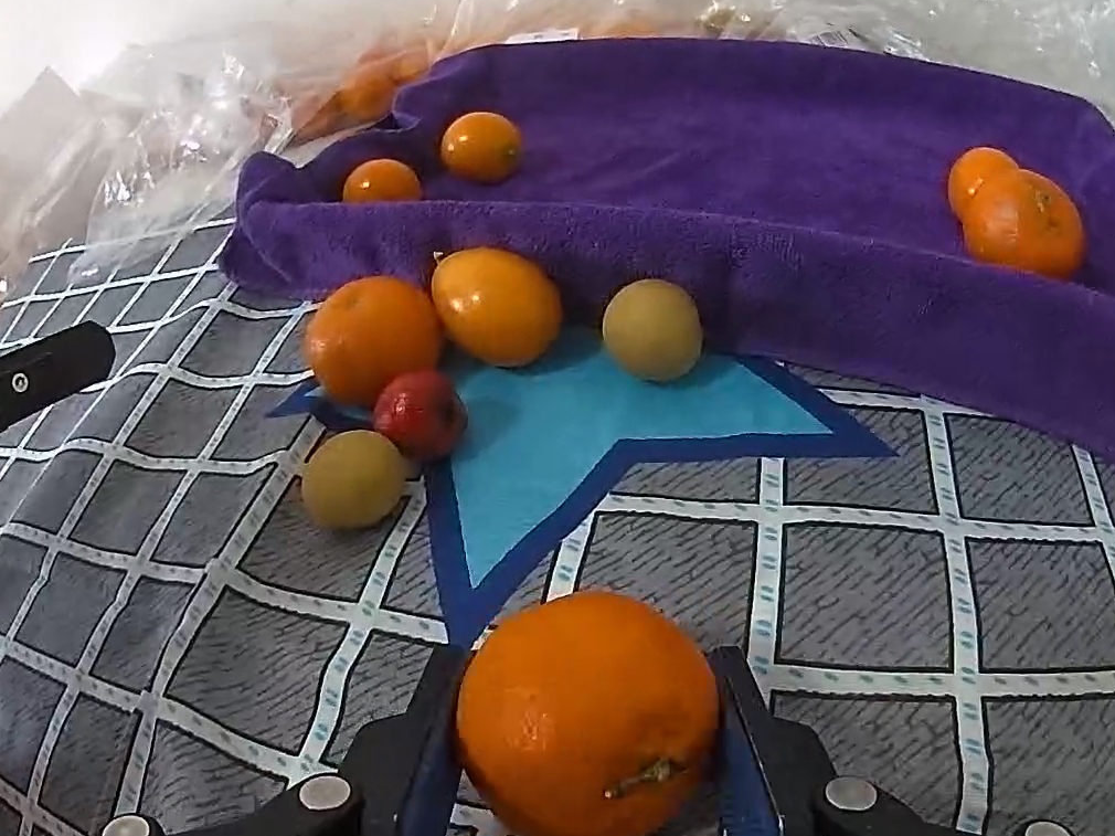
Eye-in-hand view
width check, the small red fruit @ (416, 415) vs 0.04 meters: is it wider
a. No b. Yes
a.
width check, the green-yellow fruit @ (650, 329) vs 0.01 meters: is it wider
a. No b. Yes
b.
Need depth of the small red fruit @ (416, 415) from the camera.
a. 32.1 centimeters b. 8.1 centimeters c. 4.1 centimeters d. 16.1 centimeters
d.
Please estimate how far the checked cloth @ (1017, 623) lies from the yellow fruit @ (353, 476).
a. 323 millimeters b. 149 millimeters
b.
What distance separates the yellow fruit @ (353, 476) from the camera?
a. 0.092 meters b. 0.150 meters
b.
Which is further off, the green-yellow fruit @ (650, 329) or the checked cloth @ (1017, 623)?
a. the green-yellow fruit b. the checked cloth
a.
